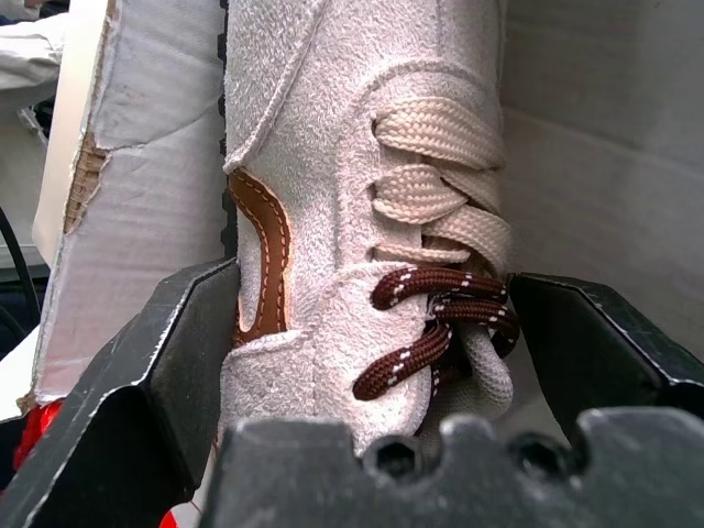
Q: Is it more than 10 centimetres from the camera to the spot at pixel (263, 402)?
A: no
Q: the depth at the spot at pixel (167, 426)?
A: Roughly 6.1 centimetres.
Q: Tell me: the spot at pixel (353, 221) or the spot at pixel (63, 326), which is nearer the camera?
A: It's the spot at pixel (353, 221).
